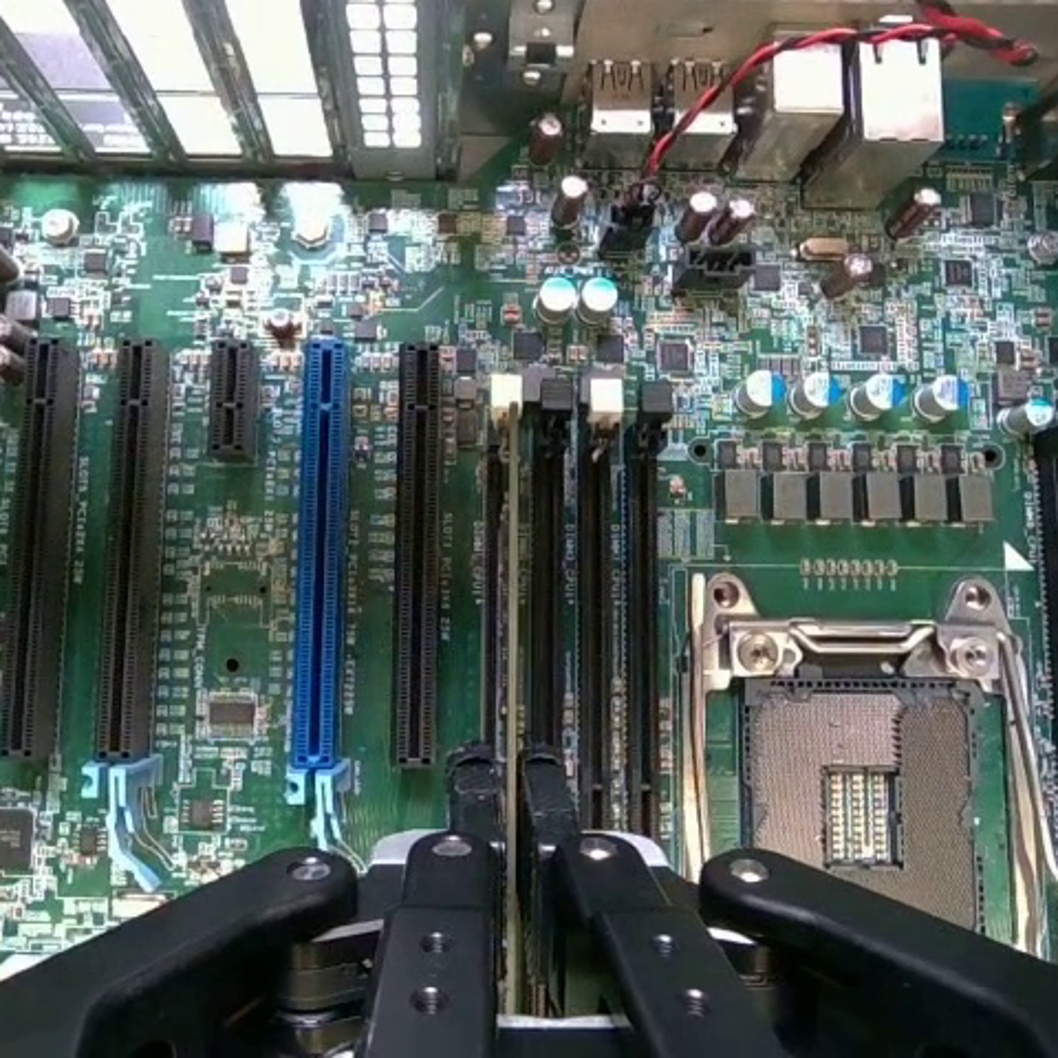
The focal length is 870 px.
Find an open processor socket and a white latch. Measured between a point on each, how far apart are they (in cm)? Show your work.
Open processor socket: at (858, 772), depth ≈ 18.4 cm
White latch: at (505, 391), depth ≈ 17.7 cm
Gap across the image ≈ 11.1 cm
Depth gap = 18.4 - 17.7 = 0.7 cm
Total distance = sqrt(gap across the image^2 + depth gap^2) = sqrt(11.1^2 + 0.7^2) = 11.1 cm
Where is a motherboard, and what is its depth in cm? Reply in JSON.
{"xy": [239, 662], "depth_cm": 18.8}
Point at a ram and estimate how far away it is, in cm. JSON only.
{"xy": [505, 574], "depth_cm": 18.7}
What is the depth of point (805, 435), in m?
0.195
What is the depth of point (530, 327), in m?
0.198
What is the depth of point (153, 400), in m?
0.187
